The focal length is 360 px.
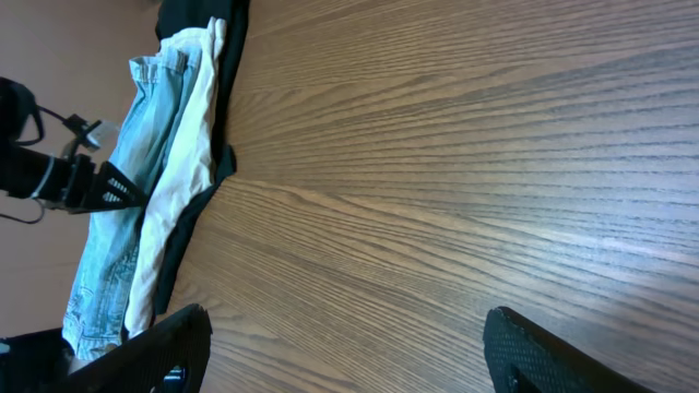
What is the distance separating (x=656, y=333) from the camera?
0.20 meters

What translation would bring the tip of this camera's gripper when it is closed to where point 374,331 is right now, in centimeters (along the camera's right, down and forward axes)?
(2.5, 8.5, 21.7)

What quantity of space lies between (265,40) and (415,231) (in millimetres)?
360

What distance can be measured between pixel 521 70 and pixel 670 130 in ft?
0.33

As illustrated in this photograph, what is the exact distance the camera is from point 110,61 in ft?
2.62

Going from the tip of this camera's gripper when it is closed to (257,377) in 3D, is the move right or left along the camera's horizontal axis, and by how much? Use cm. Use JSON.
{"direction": "left", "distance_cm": 10.0}

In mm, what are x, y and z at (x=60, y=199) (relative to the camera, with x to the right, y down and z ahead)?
(-355, 5, 436)

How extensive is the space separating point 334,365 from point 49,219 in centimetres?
73.5

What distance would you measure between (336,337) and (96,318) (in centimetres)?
45.4

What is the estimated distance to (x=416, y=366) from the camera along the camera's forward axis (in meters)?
0.28

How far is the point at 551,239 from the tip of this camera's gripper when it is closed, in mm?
198

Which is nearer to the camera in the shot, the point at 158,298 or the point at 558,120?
the point at 558,120

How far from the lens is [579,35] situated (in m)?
0.25

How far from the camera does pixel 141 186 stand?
555 mm

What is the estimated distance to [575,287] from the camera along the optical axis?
0.23 meters

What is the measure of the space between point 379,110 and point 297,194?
133mm

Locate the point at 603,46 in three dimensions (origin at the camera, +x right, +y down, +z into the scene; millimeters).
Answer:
(173, -100, 236)

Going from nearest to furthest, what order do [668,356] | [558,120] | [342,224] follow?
1. [668,356]
2. [558,120]
3. [342,224]

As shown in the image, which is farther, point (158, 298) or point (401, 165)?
point (158, 298)

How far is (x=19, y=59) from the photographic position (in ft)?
2.25

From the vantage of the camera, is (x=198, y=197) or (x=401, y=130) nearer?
(x=401, y=130)

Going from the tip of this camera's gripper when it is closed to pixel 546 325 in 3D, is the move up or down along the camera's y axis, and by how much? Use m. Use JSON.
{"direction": "down", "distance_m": 0.051}

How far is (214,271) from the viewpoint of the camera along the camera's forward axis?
0.49 metres

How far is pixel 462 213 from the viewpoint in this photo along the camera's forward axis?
279mm

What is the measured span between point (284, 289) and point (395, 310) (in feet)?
0.47

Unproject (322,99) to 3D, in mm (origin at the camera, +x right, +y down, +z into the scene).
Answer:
(-27, -108, 403)

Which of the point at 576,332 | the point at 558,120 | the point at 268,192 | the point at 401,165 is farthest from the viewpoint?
the point at 268,192
